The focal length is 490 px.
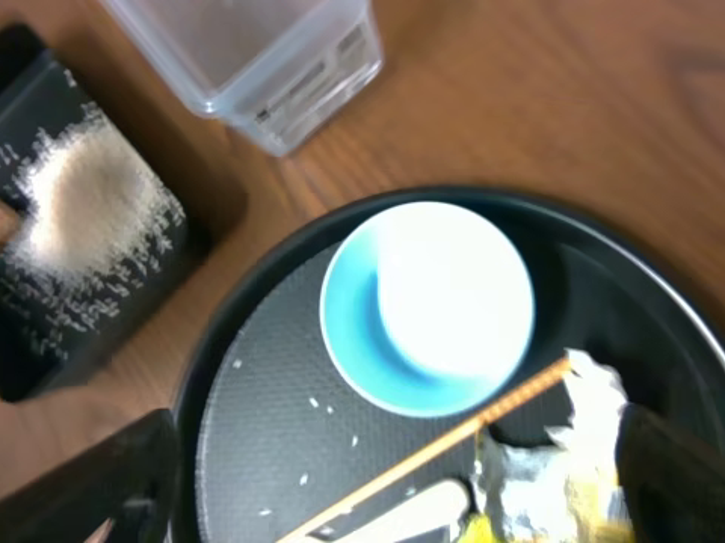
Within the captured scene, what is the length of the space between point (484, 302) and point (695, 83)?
0.645 feet

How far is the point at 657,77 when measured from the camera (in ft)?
0.999

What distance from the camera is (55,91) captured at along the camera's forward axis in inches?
17.20

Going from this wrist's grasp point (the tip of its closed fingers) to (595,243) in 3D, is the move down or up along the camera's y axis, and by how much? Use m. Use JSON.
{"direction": "up", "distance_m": 0.051}

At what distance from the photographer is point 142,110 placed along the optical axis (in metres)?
0.413

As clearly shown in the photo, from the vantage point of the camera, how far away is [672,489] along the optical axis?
0.240 feet

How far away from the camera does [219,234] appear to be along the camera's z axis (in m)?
0.375

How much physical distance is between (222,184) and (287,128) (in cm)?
7.8

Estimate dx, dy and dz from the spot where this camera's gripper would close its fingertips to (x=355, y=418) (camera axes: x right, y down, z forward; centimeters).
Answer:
(-1.0, 6.2, 22.7)

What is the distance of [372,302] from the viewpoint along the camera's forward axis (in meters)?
0.321

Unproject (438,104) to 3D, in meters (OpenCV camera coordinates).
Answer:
(0.055, -0.118, 0.344)

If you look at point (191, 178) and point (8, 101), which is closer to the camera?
point (191, 178)

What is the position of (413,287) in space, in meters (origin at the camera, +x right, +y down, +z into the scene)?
(0.034, 0.010, 0.321)

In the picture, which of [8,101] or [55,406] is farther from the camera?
[8,101]

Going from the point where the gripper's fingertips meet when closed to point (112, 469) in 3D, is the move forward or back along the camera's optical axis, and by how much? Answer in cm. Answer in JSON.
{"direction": "back", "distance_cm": 1.8}

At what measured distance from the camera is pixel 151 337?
14.86 inches

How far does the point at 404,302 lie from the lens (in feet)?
1.058

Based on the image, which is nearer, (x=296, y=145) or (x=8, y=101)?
(x=296, y=145)

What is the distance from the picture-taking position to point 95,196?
40.5 cm

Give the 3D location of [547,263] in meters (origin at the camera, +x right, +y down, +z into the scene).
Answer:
(0.117, -0.005, 0.302)

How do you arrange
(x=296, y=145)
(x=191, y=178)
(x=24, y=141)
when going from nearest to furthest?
(x=296, y=145)
(x=191, y=178)
(x=24, y=141)

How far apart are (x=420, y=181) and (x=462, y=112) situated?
0.189ft

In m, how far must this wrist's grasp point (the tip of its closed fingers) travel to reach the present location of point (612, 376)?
0.200

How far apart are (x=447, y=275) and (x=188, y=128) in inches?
9.49

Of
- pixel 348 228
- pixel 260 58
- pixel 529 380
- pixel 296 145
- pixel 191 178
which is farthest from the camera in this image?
pixel 191 178

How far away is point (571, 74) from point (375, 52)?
13.4 centimetres
